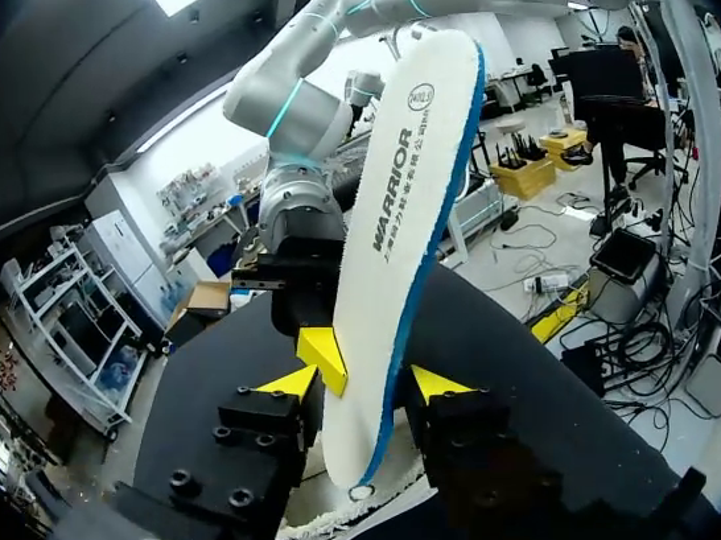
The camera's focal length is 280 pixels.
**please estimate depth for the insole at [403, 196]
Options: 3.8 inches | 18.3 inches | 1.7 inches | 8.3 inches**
3.8 inches

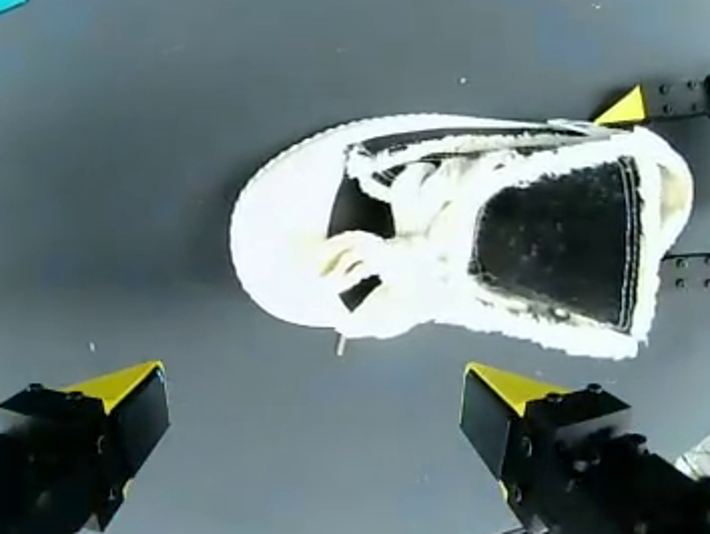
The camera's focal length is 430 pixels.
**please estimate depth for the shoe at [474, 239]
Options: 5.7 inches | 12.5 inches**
5.7 inches

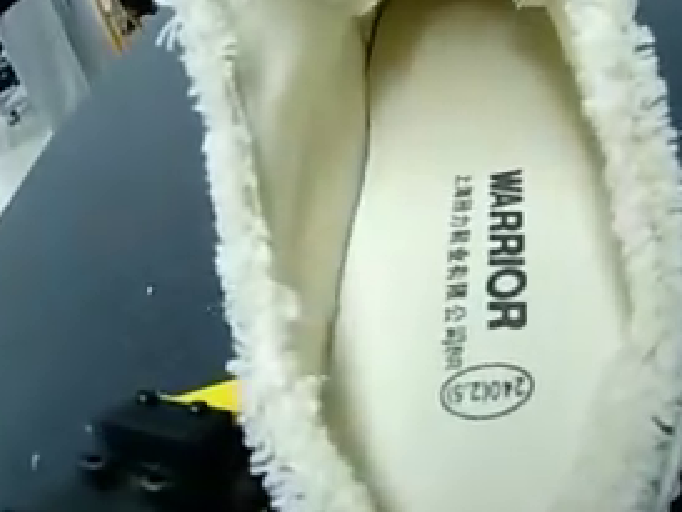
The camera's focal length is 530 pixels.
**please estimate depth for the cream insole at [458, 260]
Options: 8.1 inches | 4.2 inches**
4.2 inches

